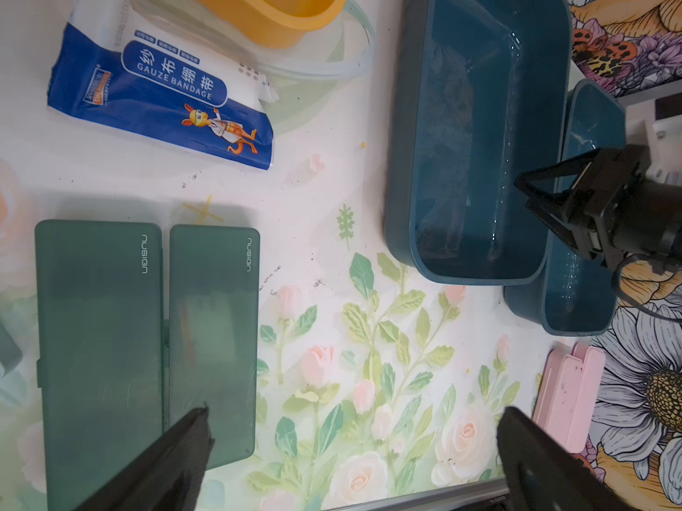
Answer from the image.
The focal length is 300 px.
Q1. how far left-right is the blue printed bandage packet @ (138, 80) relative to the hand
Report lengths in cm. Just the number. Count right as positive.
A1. -14.9

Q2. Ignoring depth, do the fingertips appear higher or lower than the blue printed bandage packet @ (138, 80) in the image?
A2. Lower

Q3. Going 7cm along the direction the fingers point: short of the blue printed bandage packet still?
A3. Yes

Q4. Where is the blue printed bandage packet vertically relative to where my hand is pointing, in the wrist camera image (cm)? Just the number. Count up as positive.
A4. +9.7

